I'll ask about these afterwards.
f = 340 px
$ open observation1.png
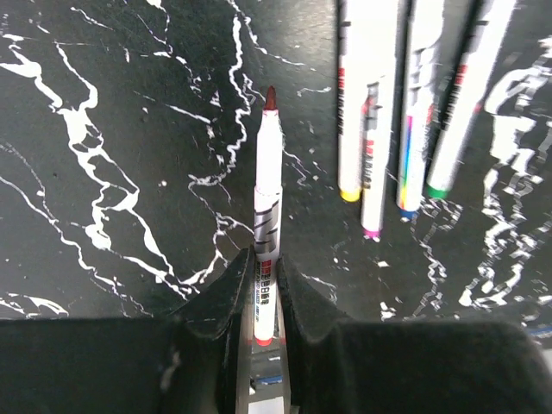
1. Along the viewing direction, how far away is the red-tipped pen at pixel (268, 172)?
11.4 centimeters, roughly.
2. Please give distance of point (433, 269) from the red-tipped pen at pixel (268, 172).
They're about 17.8 centimeters apart.
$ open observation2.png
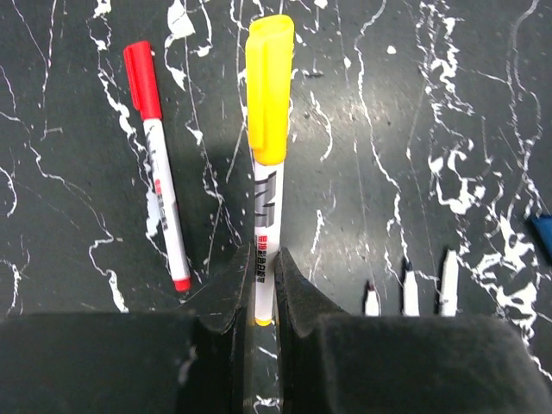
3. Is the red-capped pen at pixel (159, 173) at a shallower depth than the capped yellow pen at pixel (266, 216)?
No
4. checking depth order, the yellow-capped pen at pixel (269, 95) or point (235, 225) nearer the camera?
Looks like the yellow-capped pen at pixel (269, 95).
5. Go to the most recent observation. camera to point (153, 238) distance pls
Roughly 20.6 centimeters from the viewpoint.
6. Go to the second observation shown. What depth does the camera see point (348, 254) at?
Point (348, 254) sits about 21.4 centimeters away.
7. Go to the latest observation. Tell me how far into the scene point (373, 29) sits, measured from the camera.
That's 19.2 centimeters.
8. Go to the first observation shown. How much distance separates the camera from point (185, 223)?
About 18.8 centimeters.
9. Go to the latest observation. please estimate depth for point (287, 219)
Maybe 20.8 centimeters.
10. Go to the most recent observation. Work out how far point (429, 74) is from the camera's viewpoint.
19.8 centimeters.
